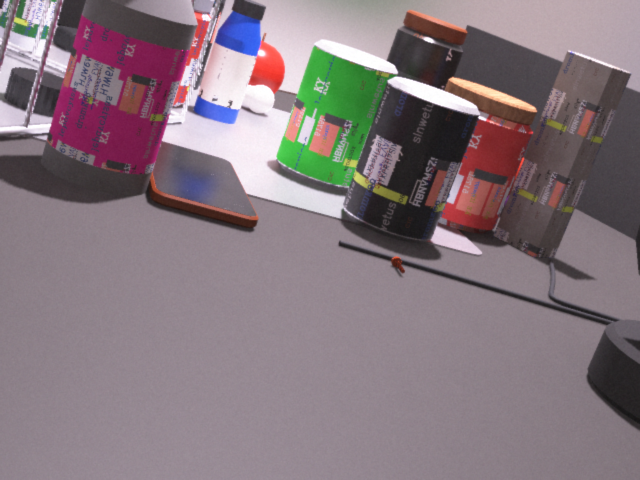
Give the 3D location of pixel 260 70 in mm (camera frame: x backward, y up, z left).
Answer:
(-1161, 182, 64)

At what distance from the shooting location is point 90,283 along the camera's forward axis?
524 millimetres

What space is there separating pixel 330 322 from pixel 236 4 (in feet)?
1.61

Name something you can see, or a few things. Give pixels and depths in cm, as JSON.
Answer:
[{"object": "can", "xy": [333, 114], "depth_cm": 88.2}, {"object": "bulb", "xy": [258, 98], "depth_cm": 111.5}]

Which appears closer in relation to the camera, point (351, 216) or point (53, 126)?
point (53, 126)

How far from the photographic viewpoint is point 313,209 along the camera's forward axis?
0.81 meters

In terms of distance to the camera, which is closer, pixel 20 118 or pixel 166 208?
pixel 166 208

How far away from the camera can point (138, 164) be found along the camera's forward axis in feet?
2.24

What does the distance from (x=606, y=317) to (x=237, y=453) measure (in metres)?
0.46

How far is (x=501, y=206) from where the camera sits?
935 mm

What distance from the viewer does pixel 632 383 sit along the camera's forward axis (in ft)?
1.98

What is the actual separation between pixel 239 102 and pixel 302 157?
15.3cm

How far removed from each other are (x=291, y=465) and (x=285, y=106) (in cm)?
86.8

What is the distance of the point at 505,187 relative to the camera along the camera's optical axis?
0.92 metres

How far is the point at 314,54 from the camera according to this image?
89.2 cm

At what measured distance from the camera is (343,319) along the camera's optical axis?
1.973 feet

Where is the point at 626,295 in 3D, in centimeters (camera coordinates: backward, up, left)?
(-90.9, -4.7, -25.7)

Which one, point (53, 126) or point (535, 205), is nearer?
point (53, 126)
